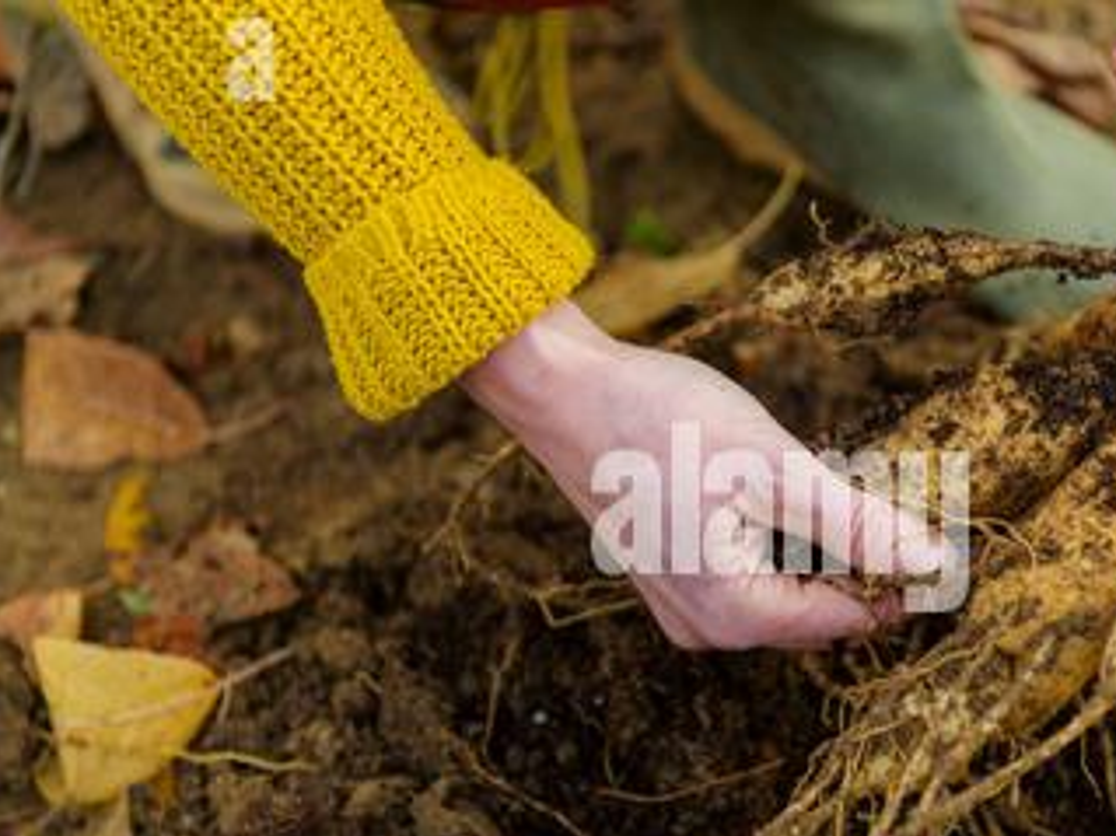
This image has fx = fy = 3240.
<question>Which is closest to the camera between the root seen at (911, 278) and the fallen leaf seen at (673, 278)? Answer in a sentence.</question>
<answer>When the root seen at (911, 278) and the fallen leaf seen at (673, 278) are compared by distance to the camera, the closer is the root.</answer>
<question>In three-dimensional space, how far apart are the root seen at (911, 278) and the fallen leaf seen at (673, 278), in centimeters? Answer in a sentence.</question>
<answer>The 3D distance between the root seen at (911, 278) and the fallen leaf seen at (673, 278) comes to 18.4 centimeters.</answer>
